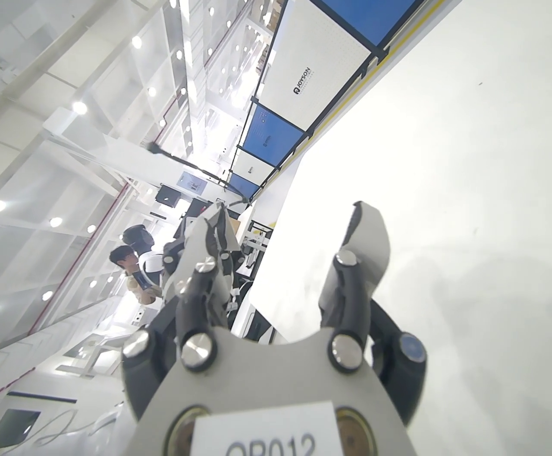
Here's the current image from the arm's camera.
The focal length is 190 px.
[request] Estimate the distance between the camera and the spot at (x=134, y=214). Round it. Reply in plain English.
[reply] In camera coordinates, the spot at (x=134, y=214) has a depth of 475 centimetres.
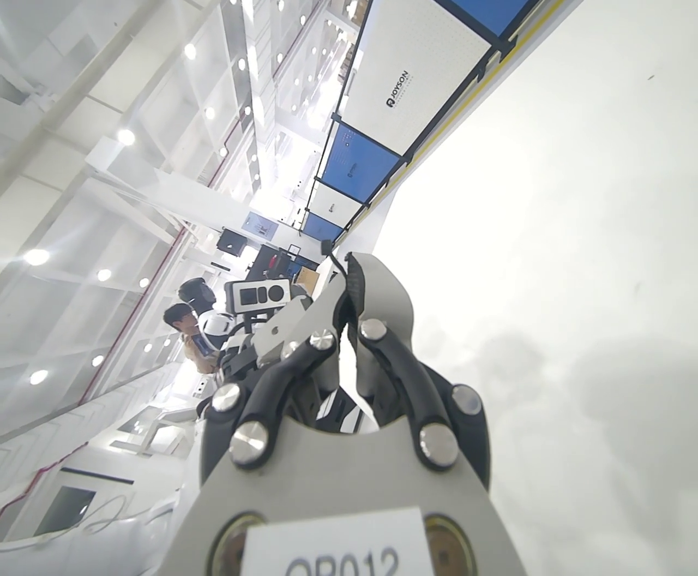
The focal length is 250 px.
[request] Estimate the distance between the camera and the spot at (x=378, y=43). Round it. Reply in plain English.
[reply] In camera coordinates, the spot at (x=378, y=43) has a depth of 193 centimetres.
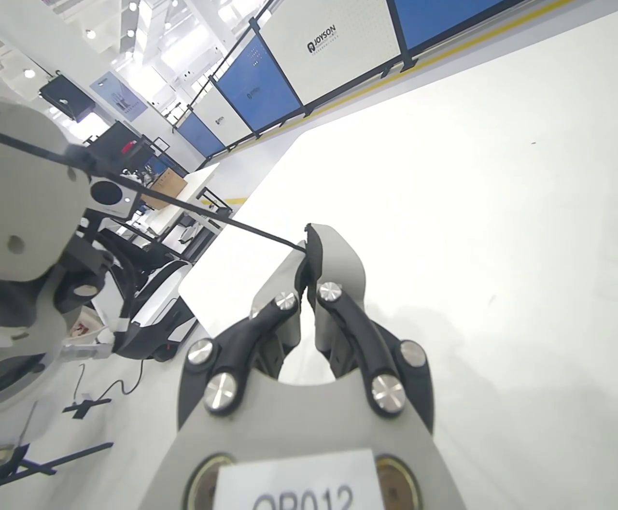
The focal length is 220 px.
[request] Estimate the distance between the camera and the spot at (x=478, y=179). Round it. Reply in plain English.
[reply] In camera coordinates, the spot at (x=478, y=179) has a depth of 24 centimetres.
